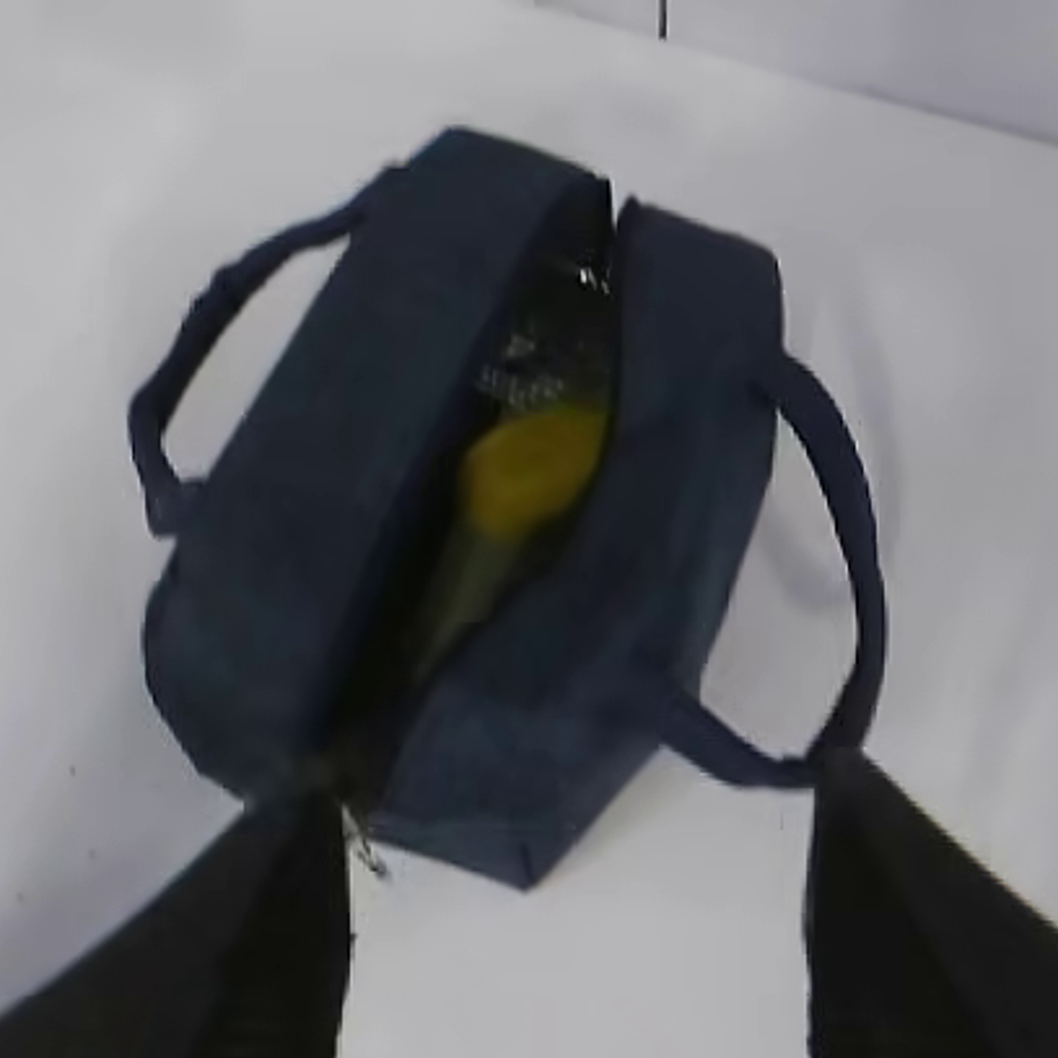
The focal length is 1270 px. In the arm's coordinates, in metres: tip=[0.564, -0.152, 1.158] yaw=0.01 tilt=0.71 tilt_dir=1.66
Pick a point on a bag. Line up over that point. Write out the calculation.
Bag: pixel (330, 556)
Spot straight below the gripper: (627, 915)
Gap right in the picture ≈ -0.077 m
Gap up in the picture ≈ 0.095 m
Picture right, in the arm's axes = (cos(yaw), sin(yaw)) = (cos(0.01), sin(0.01)) = (1.000, 0.010)
Picture up, in the arm's axes = (-sin(yaw), cos(yaw)) = (-0.010, 1.000)
Move = gap right × picture right + gap up × picture up = -0.077 × (1.000, 0.010) + 0.095 × (-0.010, 1.000) = (-0.078, 0.094) m
Goal = tip + move = (0.564, -0.152) + (-0.078, 0.094) = (0.486, -0.058) m
Distance to move = √((-0.078)² + 0.094²) = 0.122 m
Lined up before the move (within 0.02 m)? 0.122 ≥ 0.02, so no
